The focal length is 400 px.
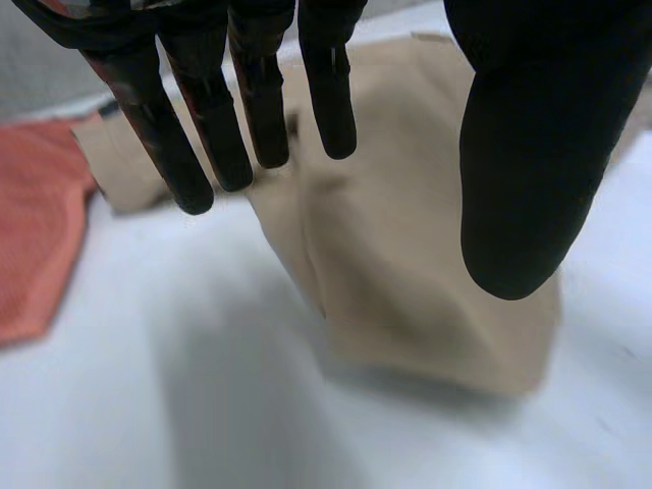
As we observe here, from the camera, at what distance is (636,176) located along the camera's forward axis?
0.837ft

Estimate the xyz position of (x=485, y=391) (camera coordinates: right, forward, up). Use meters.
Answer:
(0.066, 0.165, -0.060)

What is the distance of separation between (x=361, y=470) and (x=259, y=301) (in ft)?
0.333

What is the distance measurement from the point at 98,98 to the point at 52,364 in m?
0.594

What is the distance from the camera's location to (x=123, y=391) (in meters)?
0.187

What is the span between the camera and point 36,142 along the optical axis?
39.6cm

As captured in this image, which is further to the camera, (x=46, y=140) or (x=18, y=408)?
(x=46, y=140)

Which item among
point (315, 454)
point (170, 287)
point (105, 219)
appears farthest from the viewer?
point (105, 219)

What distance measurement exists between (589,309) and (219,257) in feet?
0.683

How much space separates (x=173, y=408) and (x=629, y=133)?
35.0 centimetres

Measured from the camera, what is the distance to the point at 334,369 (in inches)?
7.18

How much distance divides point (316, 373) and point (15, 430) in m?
0.136

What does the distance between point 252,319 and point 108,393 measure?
0.075 metres

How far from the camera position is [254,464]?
0.522 ft

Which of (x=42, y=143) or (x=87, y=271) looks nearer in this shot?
(x=87, y=271)

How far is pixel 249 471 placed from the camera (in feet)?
0.517

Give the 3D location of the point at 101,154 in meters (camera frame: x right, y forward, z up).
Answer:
(-0.207, 0.364, 0.086)

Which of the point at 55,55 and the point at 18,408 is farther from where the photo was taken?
the point at 55,55

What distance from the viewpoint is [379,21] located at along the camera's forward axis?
80.7 centimetres

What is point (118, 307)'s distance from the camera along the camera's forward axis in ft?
0.754

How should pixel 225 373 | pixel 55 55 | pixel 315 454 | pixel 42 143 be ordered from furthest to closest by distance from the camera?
pixel 55 55 > pixel 42 143 > pixel 225 373 > pixel 315 454

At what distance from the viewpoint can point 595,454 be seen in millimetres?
149

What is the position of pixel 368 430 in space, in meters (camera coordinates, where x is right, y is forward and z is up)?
(0.017, 0.161, -0.074)
